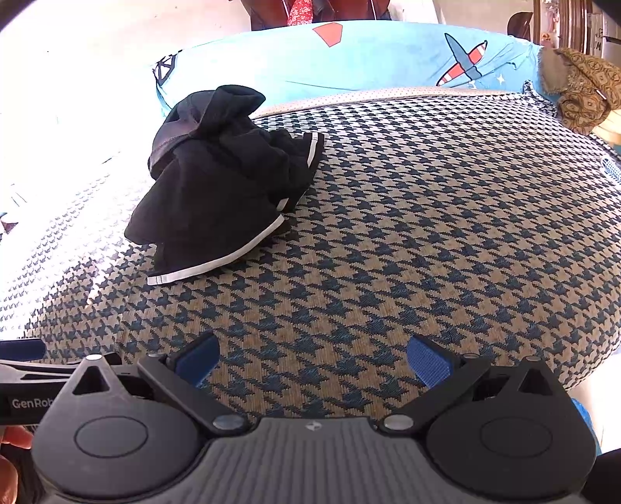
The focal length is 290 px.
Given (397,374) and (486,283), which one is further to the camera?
(486,283)

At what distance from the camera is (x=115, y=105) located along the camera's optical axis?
0.41 metres

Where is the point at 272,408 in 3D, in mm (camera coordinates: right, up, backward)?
(-25, -87, -165)

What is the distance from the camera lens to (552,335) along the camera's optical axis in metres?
0.16

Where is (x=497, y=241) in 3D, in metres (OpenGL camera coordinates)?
(0.164, 0.025, -0.219)

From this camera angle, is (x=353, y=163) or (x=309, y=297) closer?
(x=309, y=297)

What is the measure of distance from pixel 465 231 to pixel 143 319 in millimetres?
298

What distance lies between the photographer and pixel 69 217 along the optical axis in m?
0.37

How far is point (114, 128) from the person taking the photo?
43.2 centimetres

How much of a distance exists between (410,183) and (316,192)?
0.10 meters

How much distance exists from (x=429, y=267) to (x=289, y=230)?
12.9 centimetres

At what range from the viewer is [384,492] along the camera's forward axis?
3.7 cm

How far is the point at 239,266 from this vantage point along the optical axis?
0.24m

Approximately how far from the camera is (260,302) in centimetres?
21.6

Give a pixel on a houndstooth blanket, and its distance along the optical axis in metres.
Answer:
(408,240), 0.236 metres

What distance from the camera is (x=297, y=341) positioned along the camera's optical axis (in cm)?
19.2

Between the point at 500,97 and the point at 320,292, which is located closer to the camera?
the point at 320,292

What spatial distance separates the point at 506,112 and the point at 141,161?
0.69 m

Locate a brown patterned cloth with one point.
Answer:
(582, 92)
